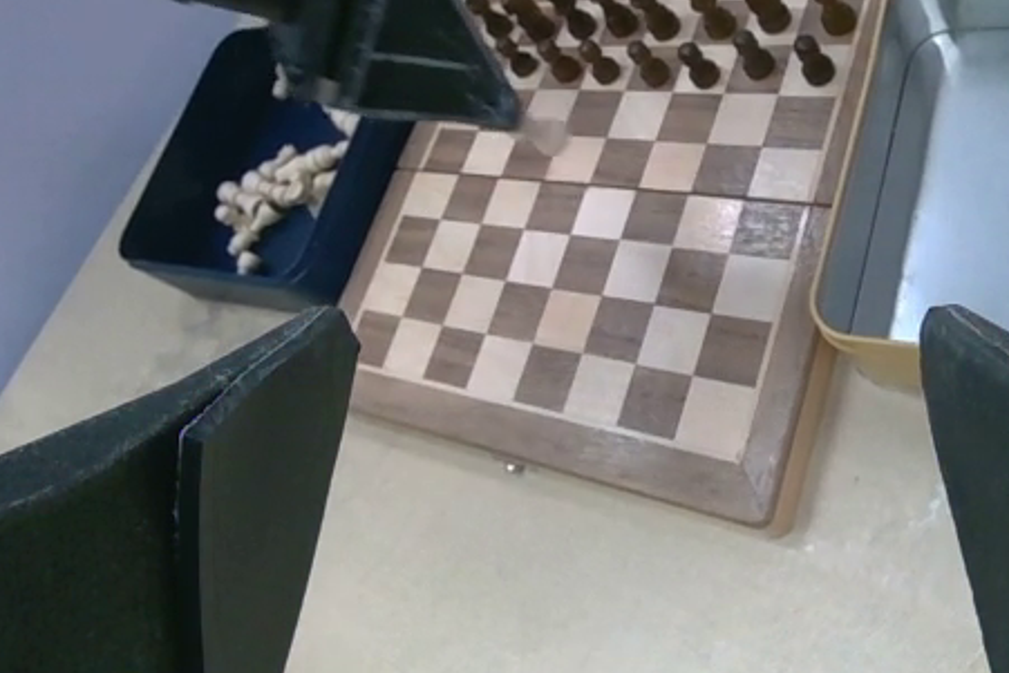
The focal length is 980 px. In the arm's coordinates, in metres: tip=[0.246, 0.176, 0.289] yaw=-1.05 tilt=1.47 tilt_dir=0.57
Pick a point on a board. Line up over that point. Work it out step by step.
Board: at (573, 446)
Where the gripper would land: (993, 617)
Offset right in the picture ~ -0.167 m
Offset up in the picture ~ 0.084 m
Picture right, in the arm's axes = (cos(yaw), sin(yaw)) = (cos(-1.05), sin(-1.05)) = (0.498, -0.867)
Picture up, in the arm's axes = (-sin(yaw), cos(yaw)) = (0.867, 0.498)
Move = offset right * picture right + offset up * picture up = -0.167 * (0.498, -0.867) + 0.084 * (0.867, 0.498) = (-0.010, 0.187) m
New position = tip + move = (0.246, 0.176) + (-0.010, 0.187) = (0.236, 0.363) m
Length of the move = sqrt((-0.010)**2 + 0.187**2) = 0.187 m
Lined up to begin with (within 0.02 m)? 0.187 >= 0.02, so no
